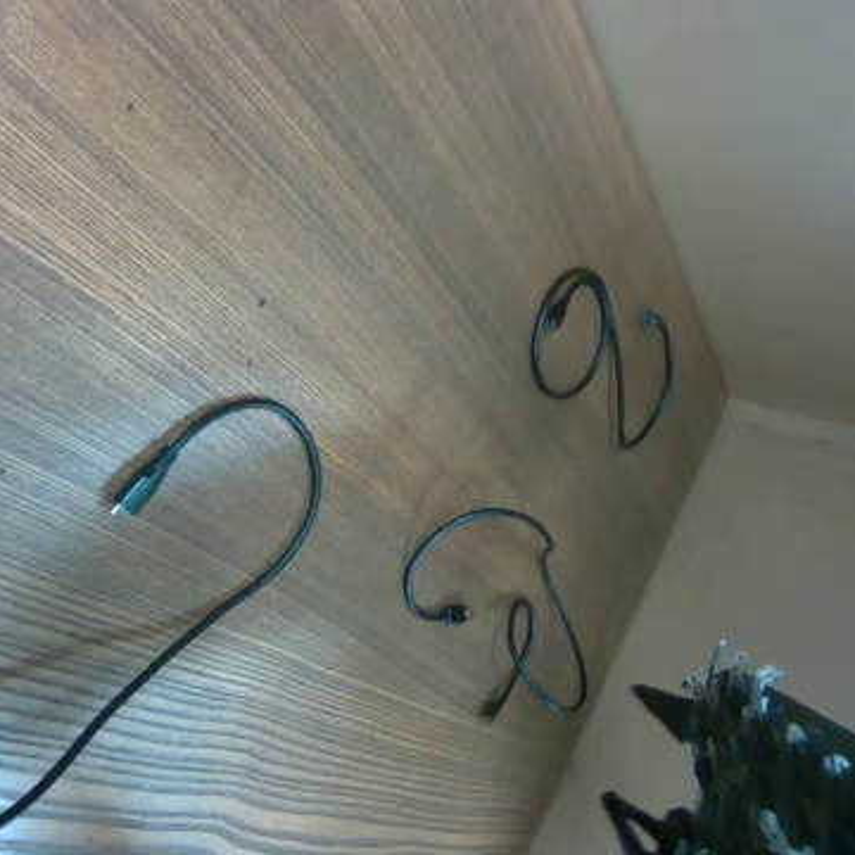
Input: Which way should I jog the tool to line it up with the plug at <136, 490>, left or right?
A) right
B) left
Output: B) left
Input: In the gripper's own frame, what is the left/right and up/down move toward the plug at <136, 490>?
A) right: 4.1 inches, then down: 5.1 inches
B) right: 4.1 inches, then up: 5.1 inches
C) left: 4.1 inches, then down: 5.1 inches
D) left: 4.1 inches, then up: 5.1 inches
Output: C) left: 4.1 inches, then down: 5.1 inches
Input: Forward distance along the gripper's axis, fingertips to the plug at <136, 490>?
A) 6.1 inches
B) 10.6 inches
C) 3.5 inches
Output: B) 10.6 inches
